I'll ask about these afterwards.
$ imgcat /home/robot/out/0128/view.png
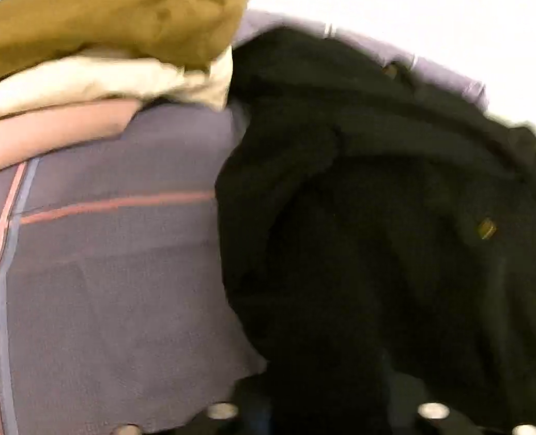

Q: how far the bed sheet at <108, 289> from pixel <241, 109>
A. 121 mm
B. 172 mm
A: B
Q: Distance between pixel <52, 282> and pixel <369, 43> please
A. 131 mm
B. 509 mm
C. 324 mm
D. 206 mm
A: B
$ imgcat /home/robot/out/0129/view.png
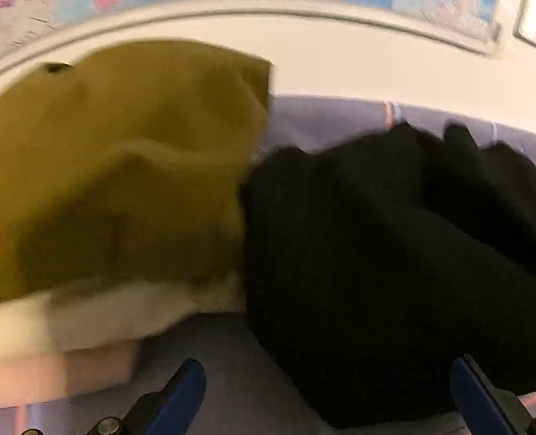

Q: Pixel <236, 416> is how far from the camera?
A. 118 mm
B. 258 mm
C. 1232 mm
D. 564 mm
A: A
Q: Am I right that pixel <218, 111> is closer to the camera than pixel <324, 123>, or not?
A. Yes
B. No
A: A
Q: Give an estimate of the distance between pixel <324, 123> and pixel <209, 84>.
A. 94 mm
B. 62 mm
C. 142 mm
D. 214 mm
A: D
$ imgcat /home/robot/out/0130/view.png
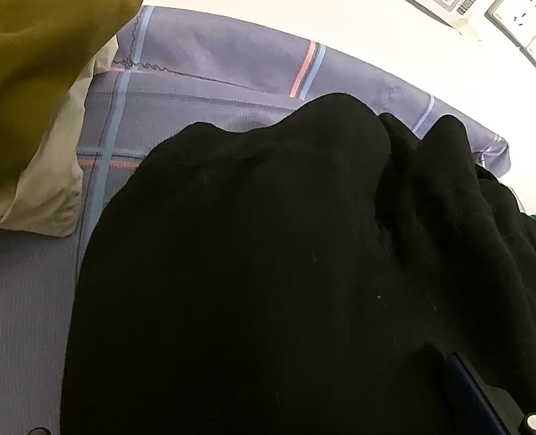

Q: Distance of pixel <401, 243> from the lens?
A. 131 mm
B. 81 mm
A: A
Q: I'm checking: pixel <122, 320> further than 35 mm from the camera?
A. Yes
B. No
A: A
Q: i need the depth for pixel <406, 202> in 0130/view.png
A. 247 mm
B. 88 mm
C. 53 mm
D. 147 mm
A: D
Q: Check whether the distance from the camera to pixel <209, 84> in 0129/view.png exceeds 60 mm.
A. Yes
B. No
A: A
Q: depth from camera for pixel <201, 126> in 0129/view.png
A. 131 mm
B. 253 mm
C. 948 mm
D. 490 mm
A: A
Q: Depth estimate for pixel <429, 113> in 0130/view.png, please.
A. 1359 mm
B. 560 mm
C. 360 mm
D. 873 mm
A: C
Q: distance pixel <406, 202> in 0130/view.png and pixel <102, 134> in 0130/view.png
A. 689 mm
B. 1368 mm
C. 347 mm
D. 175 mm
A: D
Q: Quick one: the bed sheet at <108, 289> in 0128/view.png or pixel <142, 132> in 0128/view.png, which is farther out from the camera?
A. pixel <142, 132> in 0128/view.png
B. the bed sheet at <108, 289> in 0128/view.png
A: A
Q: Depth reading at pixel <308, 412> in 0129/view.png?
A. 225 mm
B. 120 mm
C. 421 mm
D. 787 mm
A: B
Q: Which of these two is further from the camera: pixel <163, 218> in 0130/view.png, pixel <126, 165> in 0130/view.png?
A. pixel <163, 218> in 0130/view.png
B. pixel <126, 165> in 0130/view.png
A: B
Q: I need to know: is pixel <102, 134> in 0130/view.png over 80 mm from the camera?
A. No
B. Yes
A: B
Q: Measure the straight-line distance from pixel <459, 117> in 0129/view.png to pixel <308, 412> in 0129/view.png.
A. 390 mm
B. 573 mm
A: A
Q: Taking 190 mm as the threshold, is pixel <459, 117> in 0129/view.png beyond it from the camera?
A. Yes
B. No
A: A
